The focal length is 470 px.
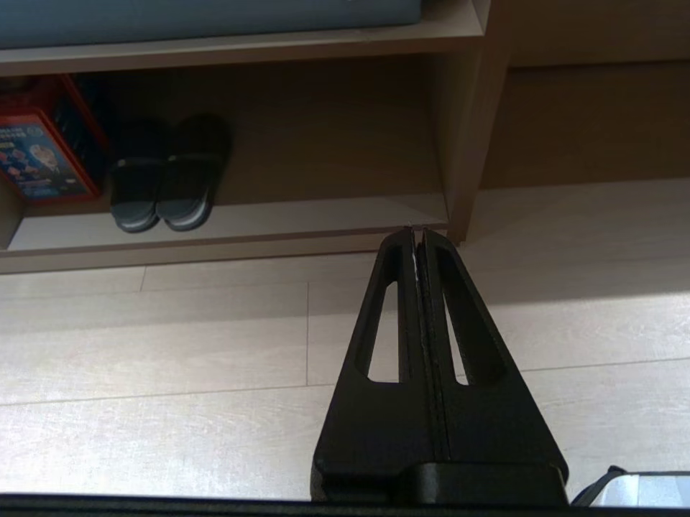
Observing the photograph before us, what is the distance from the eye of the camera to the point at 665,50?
1096 millimetres

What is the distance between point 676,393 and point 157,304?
2.910 feet

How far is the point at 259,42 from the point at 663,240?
79.9 centimetres

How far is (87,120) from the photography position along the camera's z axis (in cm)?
88.5

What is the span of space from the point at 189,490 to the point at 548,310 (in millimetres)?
640

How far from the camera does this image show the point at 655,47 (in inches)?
42.93

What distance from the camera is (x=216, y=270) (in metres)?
0.892

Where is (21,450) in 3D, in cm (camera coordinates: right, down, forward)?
(-49.1, 29.4, 73.6)

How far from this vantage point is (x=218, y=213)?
2.851 feet

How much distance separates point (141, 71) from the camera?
1.086 meters

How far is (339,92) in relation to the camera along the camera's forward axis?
3.366ft

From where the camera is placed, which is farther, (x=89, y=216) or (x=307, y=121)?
(x=307, y=121)

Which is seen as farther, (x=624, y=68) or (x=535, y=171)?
(x=624, y=68)

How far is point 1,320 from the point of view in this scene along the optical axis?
0.866 m

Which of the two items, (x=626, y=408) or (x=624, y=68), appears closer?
(x=626, y=408)

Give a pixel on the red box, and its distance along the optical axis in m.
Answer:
(28,141), 0.791 m

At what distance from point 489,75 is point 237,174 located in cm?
52.1

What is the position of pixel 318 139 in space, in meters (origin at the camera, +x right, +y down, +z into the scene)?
(-0.052, -0.242, 0.954)
